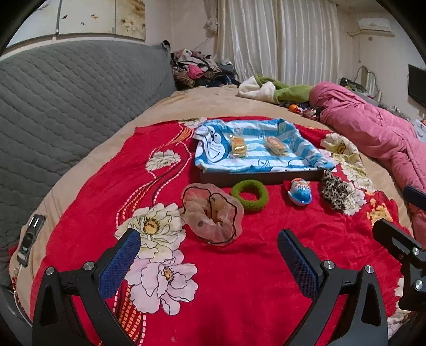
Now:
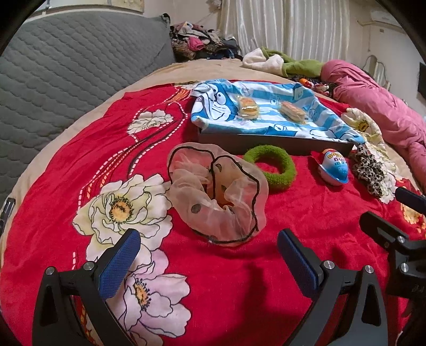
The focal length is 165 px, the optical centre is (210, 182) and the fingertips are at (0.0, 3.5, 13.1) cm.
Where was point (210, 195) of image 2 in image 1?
[208, 216]
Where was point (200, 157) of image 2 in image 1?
[202, 193]
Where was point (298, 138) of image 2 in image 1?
[273, 172]
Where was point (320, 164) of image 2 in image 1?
[288, 191]
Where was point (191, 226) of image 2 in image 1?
[197, 234]
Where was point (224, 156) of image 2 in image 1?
[216, 193]
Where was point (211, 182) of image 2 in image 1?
[209, 208]
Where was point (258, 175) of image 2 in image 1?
[237, 204]
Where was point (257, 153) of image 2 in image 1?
[242, 186]
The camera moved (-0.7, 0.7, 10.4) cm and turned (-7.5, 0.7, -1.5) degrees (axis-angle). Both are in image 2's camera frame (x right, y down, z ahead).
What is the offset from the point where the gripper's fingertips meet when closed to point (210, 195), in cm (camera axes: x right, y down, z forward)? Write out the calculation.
In image 1: (208, 216)
Lens distortion: small
With the camera's turn undone = (208, 216) rotated by (7.5, -0.7, 1.5) degrees = (205, 194)
Disparity in x = 205 - 210 = -5 px, too small to triangulate
Depth: about 15.6 cm
Right of the camera = (x - centre x) * depth / focal length = (210 - 210) * 15.6 / 165 = 0.0 cm
Down from the camera = (y - centre y) * depth / focal length = (195 - 182) * 15.6 / 165 = 1.2 cm
From the fingertips = (right, down, depth) - fingertips = (0.0, 1.2, 15.6) - (0.0, 3.5, 13.1) = (0.0, -2.3, 2.5) cm
Between the fingers? no
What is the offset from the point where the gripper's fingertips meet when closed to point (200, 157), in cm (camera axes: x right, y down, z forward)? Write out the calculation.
In image 1: (202, 193)
Lens distortion: small
With the camera's turn undone = (202, 193) rotated by (7.5, -0.7, 1.5) degrees = (200, 171)
Disparity in y = 171 - 157 = 14 px
Pixels from centre = 171 - 182 = -11 px
Depth = (focal length * move down - pixels from centre * move ahead) / disparity = (165 * 0.7 - (-11) * 10.4) / 14 = (115.5 - (-114.4)) / 14 = 229.9 / 14 = 16.4 cm
Right of the camera = (x - centre x) * depth / focal length = (200 - 210) * 16.4 / 165 = -1.0 cm
Down from the camera = (y - centre y) * depth / focal length = (157 - 182) * 16.4 / 165 = -2.5 cm
From the fingertips = (right, down, depth) - fingertips = (-1.0, -2.5, 16.4) - (0.0, 3.5, 13.1) = (-1.0, -6.0, 3.3) cm
Between the fingers? no
